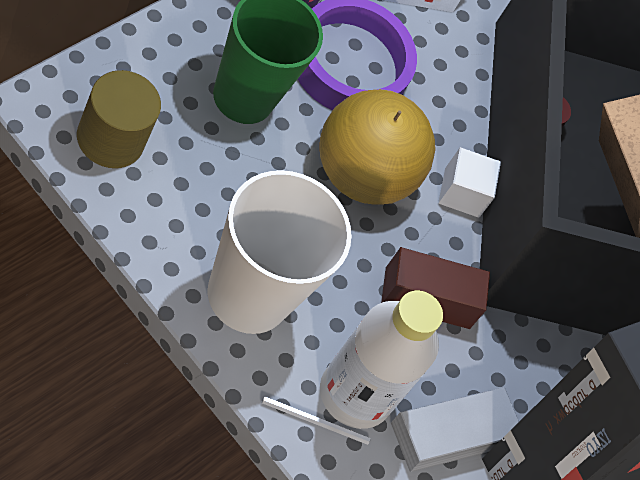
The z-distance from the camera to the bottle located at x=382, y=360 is 4.0 feet.
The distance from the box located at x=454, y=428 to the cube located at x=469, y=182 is 0.6 feet.
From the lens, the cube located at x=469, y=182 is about 4.6 feet away.
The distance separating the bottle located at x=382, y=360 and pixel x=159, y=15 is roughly 1.2 feet.
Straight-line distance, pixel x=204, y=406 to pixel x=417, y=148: 3.0 feet.
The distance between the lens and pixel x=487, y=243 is 4.6 feet.
